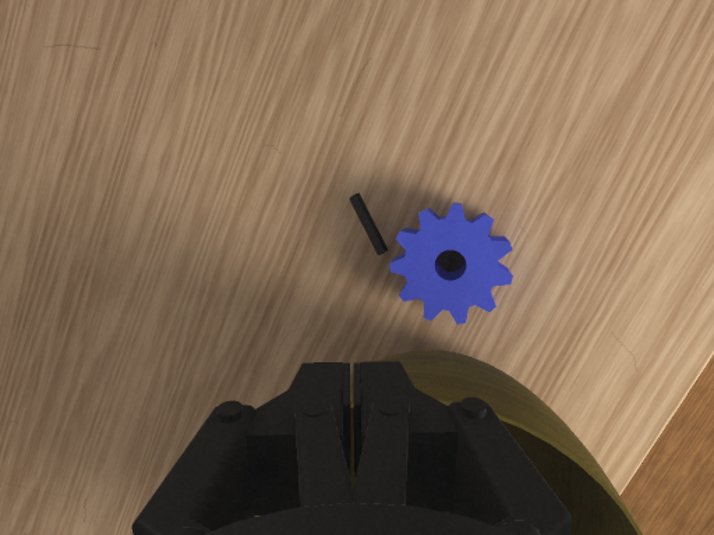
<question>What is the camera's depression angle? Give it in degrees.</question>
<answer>75</answer>
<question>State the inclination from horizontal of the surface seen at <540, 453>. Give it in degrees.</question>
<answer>0</answer>
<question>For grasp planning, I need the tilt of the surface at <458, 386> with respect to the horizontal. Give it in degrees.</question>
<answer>87</answer>
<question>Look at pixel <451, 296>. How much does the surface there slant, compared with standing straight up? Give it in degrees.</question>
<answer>90</answer>
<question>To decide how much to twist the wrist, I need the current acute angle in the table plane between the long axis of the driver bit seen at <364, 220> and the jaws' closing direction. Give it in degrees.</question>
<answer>63</answer>
